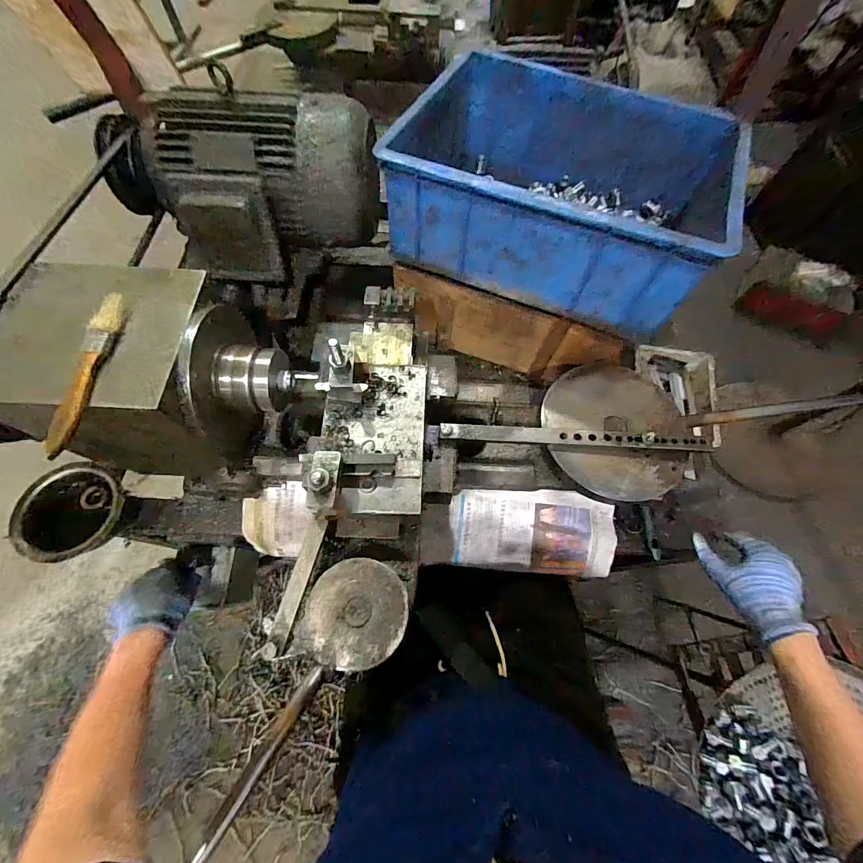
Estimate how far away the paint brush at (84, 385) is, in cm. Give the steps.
Edge pixels: (120, 293), (45, 456)
Actual size parallel to the image plane ~ 15.0 cm
Apparent size = sqrt((120 - 45)**2 + (456 - 293)**2) = 179 px
Focal length ~ 380 px
Depth = focal length * actual size / apparent size = 380 * 15.0 / 179 = 31.8 cm
